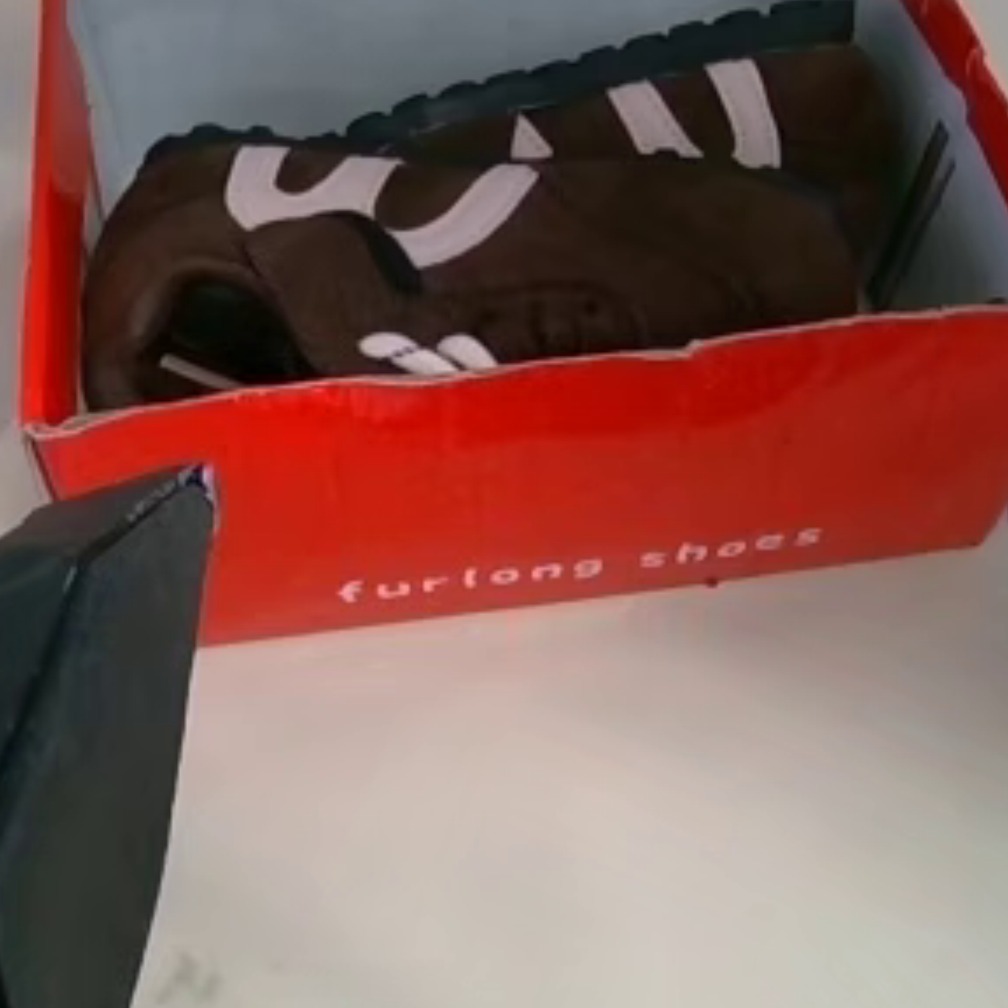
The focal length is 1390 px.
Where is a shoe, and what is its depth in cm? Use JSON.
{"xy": [253, 260], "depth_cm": 28.2}
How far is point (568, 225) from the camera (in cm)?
28.8
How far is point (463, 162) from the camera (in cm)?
30.6
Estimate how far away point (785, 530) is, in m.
0.287
